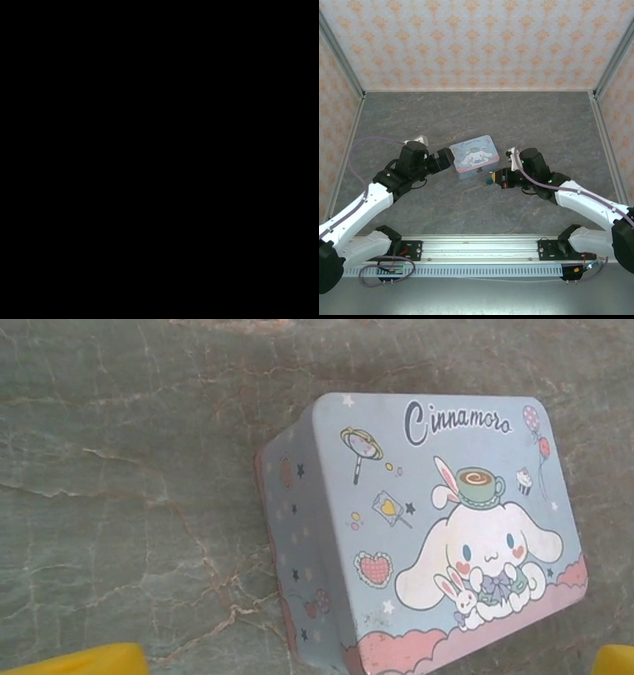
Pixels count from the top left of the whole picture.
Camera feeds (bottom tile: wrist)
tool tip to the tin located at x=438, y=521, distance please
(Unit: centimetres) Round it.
13 centimetres
